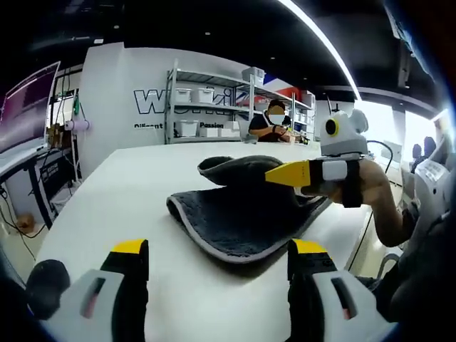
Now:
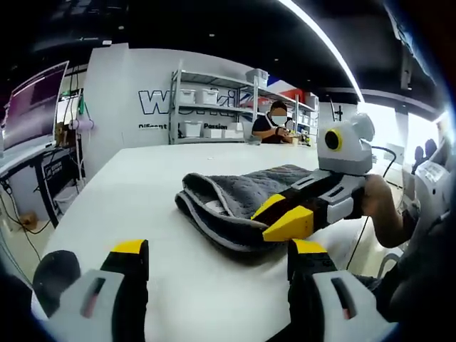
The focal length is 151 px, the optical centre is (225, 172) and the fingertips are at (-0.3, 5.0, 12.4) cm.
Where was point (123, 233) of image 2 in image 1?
[116, 236]
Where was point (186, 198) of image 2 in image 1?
[177, 202]
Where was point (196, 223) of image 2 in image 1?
[187, 230]
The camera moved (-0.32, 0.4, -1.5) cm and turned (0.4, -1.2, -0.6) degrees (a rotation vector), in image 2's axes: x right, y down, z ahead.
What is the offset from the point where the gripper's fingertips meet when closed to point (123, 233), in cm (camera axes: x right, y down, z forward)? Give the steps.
Match in image 1: (116, 236)
Lens distortion: too large to triangulate
Depth ~ 17.0 cm
Right of the camera ~ -14.8 cm
Down from the camera ~ 8.9 cm
Offset = (right, down, depth) - fingertips = (-14.8, 8.9, 17.0) - (-0.3, 5.0, 12.4) = (-14.5, 3.9, 4.6) cm
Would the fingertips close on that exact spot? no
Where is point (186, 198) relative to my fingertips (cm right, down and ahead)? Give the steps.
Match in image 1: (177, 202)
Lens distortion: small
Corrected for the turn = (177, 202) rotated by (-0.4, 1.2, 0.6) degrees = (180, 202)
Shift in x = 180 - 186 = -6 px, too small to triangulate
Depth ~ 21.3 cm
Right of the camera ~ -5.7 cm
Down from the camera ~ 3.8 cm
Offset = (right, down, depth) - fingertips = (-5.7, 3.8, 21.3) - (-0.3, 5.0, 12.4) = (-5.4, -1.2, 8.9) cm
Would the fingertips close on that exact spot? no
